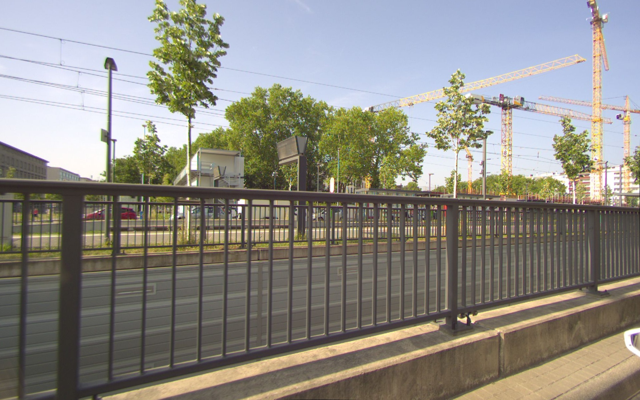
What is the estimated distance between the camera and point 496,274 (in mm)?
12246

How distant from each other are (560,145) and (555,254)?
1830cm

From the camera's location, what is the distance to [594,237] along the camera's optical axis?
398 centimetres

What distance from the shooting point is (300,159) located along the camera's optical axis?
11.1 m

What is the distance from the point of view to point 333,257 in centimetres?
864

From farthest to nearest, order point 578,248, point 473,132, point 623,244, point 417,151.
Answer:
point 417,151, point 473,132, point 623,244, point 578,248

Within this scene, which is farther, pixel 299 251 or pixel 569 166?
pixel 569 166

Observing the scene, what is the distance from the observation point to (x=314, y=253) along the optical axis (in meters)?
8.41

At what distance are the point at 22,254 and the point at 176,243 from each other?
313 centimetres

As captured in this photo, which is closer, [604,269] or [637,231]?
[604,269]

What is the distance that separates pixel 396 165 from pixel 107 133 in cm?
4368

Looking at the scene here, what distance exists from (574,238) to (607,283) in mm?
1209

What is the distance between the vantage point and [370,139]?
61.8 meters

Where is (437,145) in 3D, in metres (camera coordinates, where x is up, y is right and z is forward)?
(2.31, 4.87, 13.94)

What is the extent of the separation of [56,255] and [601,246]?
840cm

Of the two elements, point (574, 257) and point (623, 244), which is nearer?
point (574, 257)

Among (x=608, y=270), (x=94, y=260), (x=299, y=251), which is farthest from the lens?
(x=299, y=251)

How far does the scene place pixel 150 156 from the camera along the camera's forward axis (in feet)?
69.5

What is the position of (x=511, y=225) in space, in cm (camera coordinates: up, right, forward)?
(-21, 179, 311)

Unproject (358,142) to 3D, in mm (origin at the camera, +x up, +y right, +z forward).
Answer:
(8687, 5371, 49450)

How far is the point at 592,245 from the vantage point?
12.7 feet

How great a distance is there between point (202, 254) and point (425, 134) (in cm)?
1029

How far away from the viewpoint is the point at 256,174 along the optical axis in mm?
58561
